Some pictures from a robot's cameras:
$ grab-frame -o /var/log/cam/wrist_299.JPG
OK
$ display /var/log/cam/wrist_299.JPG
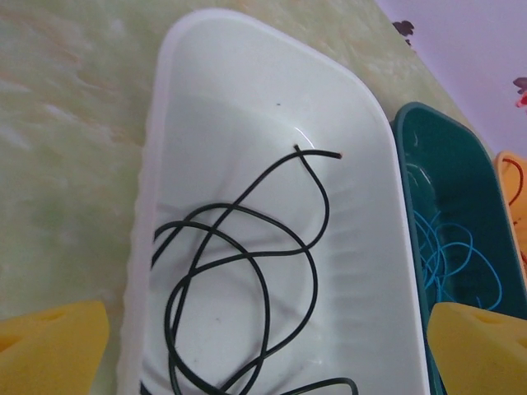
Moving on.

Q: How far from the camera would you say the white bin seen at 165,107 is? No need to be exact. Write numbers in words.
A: thirteen centimetres
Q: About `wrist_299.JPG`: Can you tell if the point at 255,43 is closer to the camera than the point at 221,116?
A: yes
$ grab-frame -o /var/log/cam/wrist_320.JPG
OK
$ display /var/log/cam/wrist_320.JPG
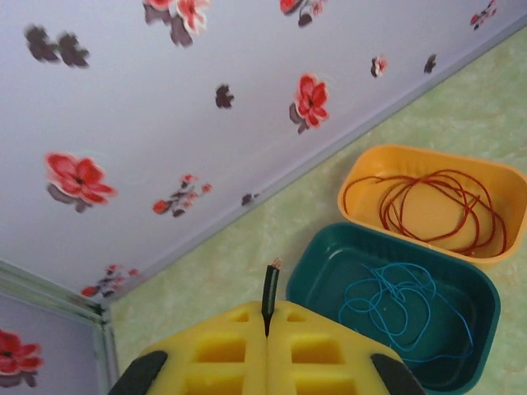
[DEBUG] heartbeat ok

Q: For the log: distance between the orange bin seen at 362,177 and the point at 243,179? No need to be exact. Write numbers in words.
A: twenty-three centimetres
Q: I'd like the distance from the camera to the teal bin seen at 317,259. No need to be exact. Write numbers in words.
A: fifty centimetres
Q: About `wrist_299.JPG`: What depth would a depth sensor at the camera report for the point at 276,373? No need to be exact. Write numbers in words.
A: twenty centimetres
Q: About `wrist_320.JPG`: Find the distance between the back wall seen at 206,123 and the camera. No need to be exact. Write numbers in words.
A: fifty-four centimetres
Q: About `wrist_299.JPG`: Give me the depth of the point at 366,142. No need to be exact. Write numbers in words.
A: twenty-three centimetres
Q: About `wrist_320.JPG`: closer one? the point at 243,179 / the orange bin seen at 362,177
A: the orange bin seen at 362,177
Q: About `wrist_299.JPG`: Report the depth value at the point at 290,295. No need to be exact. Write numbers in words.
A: twenty-two centimetres
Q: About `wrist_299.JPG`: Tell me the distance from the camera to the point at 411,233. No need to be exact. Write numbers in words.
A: twenty-one centimetres
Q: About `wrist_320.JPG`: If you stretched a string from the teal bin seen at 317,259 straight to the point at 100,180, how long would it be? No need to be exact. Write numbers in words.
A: thirty-seven centimetres
